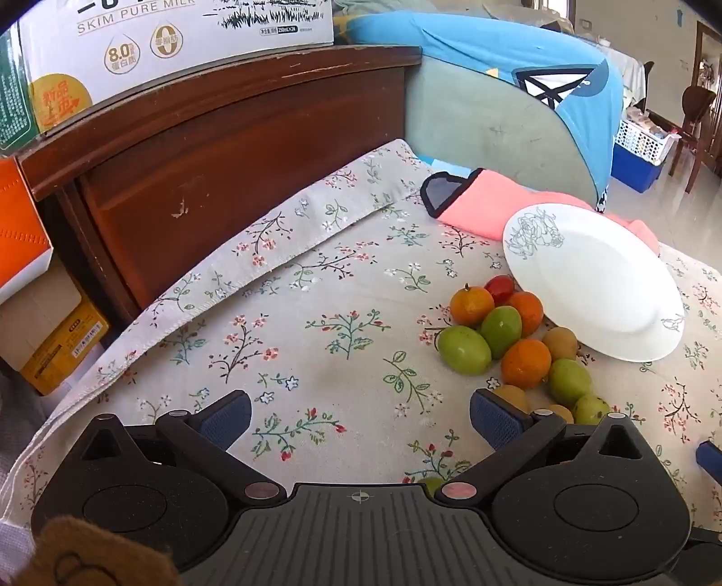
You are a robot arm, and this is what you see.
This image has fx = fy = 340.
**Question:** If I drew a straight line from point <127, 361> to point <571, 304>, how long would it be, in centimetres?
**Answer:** Approx. 33.6 cm.

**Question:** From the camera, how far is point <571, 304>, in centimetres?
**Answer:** Approx. 23.9 cm.

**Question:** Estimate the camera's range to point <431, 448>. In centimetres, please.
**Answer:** Approx. 17.5 cm.

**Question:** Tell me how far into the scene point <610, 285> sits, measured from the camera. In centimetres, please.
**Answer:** Approx. 25.3 cm.

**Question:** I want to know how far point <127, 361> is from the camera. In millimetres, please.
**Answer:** Approx. 183 mm.

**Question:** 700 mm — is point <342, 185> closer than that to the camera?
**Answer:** Yes.

